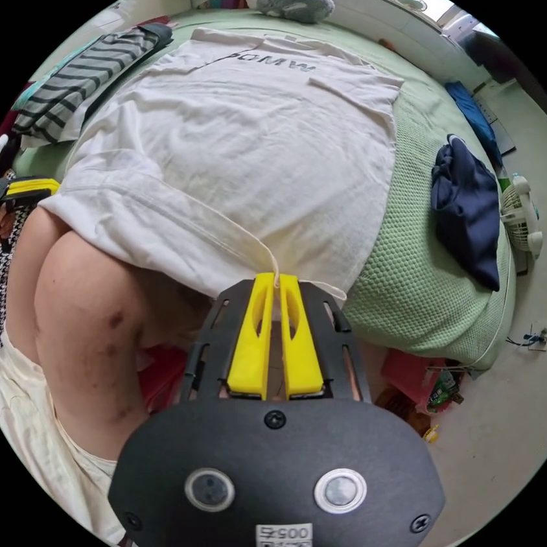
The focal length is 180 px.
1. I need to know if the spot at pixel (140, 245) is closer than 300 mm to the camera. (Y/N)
Y
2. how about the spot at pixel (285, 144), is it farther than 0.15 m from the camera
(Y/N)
Y
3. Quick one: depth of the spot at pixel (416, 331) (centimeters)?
23.4 cm
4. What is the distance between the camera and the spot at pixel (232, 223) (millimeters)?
178 mm
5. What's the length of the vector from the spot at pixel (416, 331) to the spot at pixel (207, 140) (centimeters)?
42.1 cm
